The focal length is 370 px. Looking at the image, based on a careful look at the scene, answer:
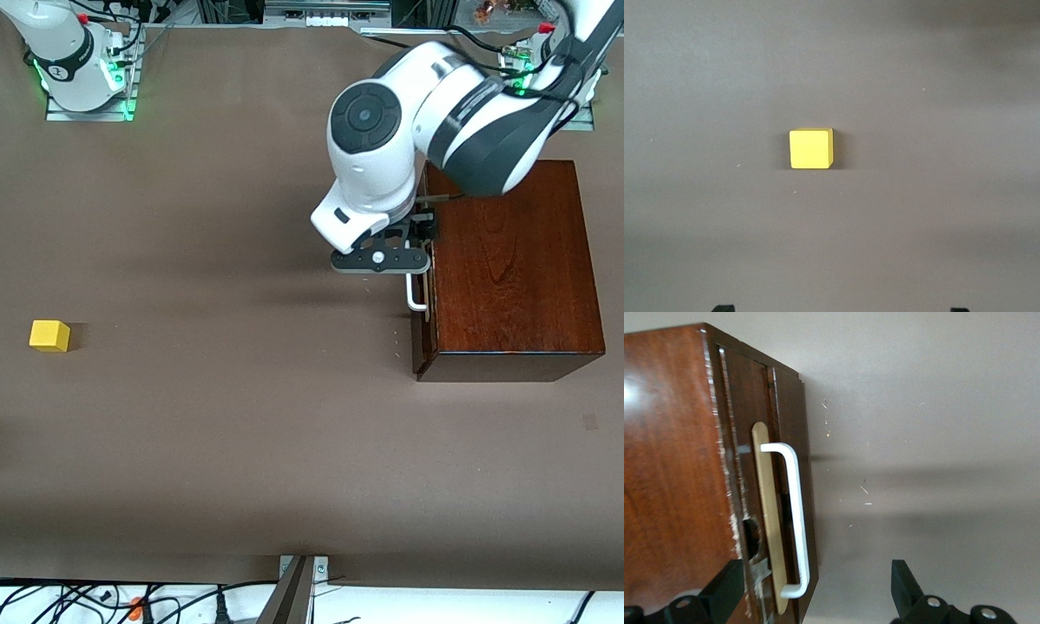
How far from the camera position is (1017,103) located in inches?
18.92

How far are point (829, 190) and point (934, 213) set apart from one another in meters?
0.157

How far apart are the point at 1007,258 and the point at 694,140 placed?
1.623 feet

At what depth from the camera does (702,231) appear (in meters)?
0.572

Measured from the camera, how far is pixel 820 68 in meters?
0.511

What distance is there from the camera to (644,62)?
0.544 m

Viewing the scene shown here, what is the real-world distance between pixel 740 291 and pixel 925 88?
419 millimetres

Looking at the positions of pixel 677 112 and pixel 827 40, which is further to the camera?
pixel 677 112

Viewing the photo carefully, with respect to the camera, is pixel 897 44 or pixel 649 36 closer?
pixel 897 44

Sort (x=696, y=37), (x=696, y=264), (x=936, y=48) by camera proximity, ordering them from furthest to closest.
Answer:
1. (x=696, y=264)
2. (x=696, y=37)
3. (x=936, y=48)

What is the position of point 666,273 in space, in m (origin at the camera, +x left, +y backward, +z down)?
(0.261, -0.591, 0.187)

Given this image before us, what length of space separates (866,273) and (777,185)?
19.0cm

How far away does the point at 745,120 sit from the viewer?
537 millimetres

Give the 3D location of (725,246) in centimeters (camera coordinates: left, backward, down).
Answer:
(16.4, -57.1, 14.1)

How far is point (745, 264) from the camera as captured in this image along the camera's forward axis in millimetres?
571

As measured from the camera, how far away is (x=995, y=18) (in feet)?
1.541

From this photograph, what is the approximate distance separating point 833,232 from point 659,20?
379 mm

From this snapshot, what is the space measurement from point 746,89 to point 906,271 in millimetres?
354

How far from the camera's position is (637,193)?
576mm

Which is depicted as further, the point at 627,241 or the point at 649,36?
the point at 627,241

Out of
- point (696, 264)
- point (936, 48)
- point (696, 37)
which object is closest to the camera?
point (936, 48)

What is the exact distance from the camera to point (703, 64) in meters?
0.533

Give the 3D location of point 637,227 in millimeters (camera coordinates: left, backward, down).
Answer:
(298, -585, 112)
